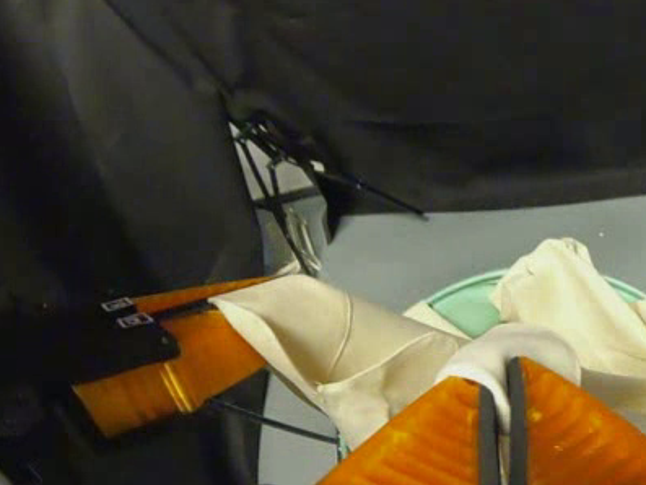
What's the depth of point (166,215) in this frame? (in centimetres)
126.5
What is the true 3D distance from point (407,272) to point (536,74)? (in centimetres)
68.2
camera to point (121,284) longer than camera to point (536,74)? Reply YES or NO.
YES
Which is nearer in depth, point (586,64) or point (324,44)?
point (586,64)
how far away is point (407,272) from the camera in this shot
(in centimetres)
135.8
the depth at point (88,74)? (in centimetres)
104.7
